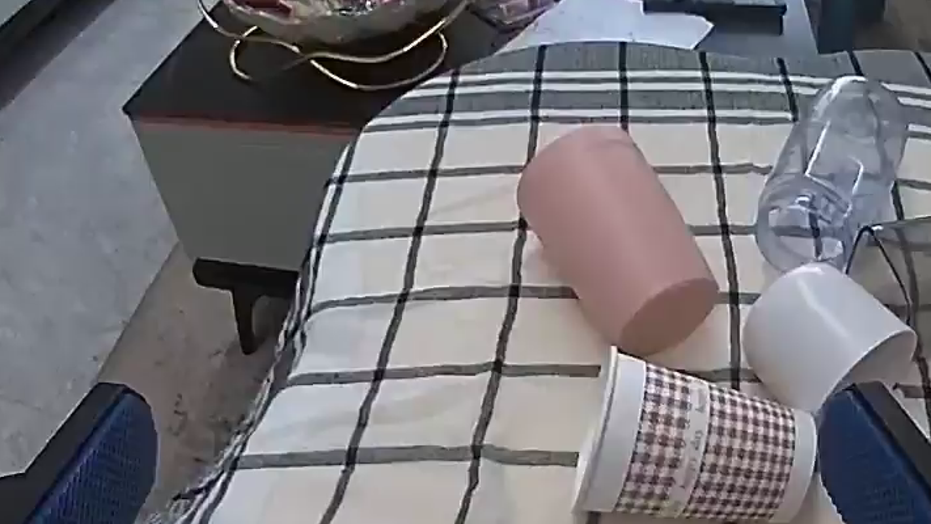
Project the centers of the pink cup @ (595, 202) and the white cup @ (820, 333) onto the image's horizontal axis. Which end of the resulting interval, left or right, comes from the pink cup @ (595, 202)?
left
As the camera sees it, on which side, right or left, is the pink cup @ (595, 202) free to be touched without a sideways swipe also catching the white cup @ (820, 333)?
left
